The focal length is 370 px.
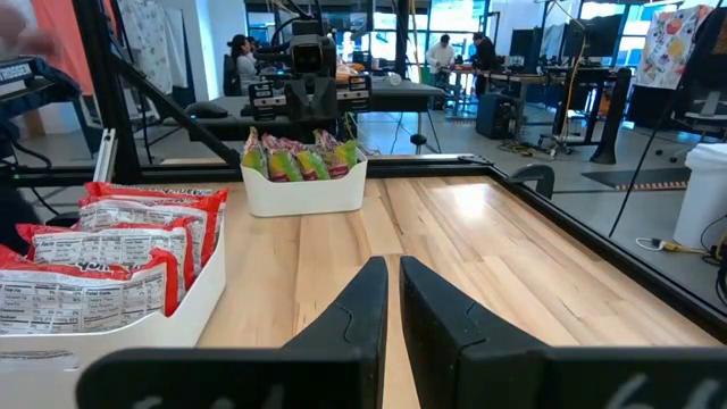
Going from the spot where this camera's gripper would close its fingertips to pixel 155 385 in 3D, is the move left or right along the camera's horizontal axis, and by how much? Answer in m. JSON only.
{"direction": "left", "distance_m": 0.030}

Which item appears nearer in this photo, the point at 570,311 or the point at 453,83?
the point at 570,311

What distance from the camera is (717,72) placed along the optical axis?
3553mm

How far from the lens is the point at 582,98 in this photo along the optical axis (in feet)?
12.935

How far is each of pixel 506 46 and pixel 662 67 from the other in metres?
1.581

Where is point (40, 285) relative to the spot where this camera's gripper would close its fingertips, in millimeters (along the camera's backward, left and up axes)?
(-123, 214, -31)

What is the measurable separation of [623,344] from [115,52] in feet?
2.672

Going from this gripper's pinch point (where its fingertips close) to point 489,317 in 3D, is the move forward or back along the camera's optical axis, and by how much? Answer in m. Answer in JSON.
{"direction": "back", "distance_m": 0.041}

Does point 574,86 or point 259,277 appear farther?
point 574,86

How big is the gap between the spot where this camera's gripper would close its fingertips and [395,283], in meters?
0.017

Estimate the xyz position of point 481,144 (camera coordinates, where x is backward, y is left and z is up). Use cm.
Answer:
(-420.6, -138.8, 71.5)

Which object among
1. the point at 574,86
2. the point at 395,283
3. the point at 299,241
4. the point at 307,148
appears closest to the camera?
the point at 395,283

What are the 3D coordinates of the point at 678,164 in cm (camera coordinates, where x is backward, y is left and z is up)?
(-390.7, -342.6, 46.4)

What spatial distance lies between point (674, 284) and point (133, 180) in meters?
0.852

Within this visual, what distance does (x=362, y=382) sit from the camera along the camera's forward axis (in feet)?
0.118

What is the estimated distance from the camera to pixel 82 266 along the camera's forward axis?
283mm

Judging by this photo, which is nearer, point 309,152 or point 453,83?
point 309,152

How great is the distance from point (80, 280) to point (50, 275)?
0.017m

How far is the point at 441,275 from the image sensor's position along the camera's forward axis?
43.0 cm

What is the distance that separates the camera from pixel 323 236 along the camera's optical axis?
51.6 centimetres

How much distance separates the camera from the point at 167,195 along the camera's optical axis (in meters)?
0.361

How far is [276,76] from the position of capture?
0.548 meters

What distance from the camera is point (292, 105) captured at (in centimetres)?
52.8

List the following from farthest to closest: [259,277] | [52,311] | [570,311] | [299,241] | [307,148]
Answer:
[307,148] → [299,241] → [259,277] → [570,311] → [52,311]

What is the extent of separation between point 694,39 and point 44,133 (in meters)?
7.036

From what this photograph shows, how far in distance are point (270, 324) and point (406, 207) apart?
13.28 inches

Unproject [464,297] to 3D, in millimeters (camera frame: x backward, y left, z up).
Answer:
(-77, -22, -19)
